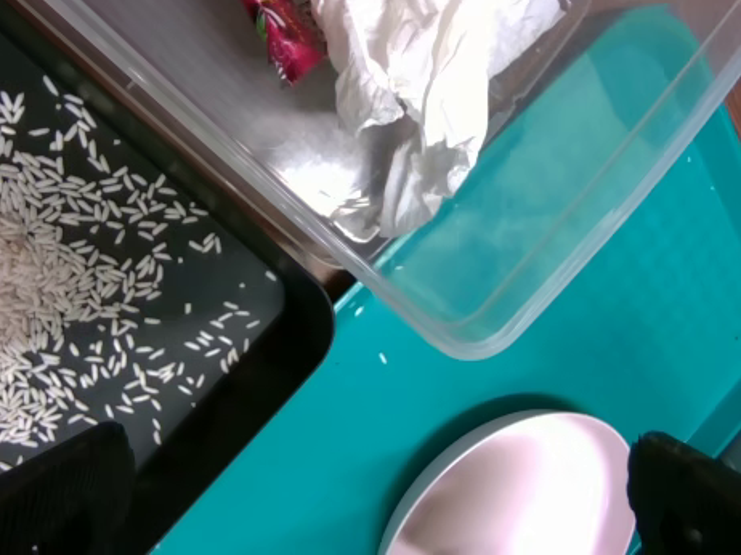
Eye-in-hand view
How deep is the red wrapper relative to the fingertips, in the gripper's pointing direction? 11.2 cm
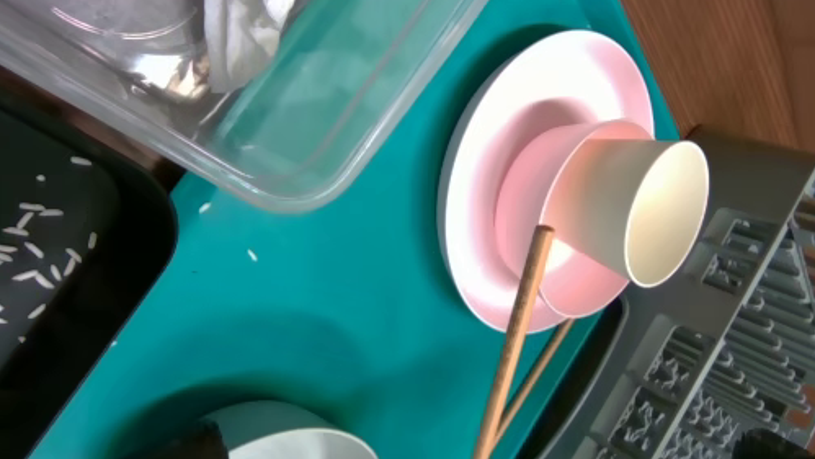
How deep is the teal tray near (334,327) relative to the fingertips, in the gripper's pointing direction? 16.0 cm
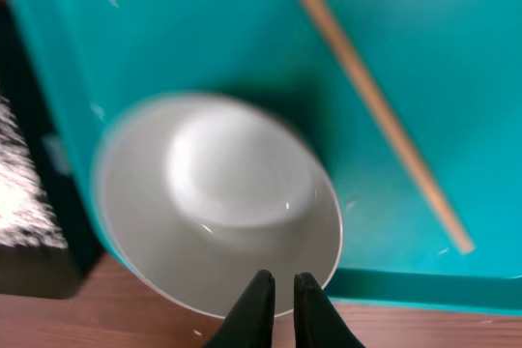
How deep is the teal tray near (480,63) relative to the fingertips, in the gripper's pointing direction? 7.7 cm
